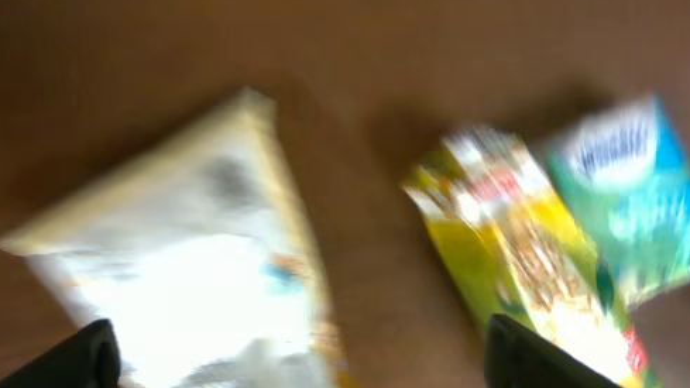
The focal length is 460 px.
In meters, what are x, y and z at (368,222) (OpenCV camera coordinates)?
(0.011, 0.013, 0.220)

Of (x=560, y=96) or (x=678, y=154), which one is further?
(x=560, y=96)

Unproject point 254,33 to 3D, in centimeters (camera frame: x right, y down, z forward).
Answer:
(-4.3, -7.7, 21.3)

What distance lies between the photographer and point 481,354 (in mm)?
223

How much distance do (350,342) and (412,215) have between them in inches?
2.72

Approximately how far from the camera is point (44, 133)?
22.3 cm

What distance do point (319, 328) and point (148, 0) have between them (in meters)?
0.18

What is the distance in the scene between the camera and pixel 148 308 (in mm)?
217

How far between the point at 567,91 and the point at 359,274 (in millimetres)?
125

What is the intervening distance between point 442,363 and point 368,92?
13.3 centimetres

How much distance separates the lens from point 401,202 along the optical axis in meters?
0.22

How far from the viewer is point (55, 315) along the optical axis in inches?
9.17

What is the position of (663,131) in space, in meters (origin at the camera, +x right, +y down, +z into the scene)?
(0.121, -0.024, 0.184)

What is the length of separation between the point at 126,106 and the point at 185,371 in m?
0.14

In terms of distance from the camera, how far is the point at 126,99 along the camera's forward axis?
0.22 m

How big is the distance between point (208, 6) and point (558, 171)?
172 millimetres

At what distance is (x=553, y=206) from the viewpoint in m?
0.17

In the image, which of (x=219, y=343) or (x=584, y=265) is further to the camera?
(x=219, y=343)

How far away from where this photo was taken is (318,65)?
8.41 inches

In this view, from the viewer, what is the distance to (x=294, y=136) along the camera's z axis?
0.714ft

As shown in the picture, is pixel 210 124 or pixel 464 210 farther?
pixel 210 124
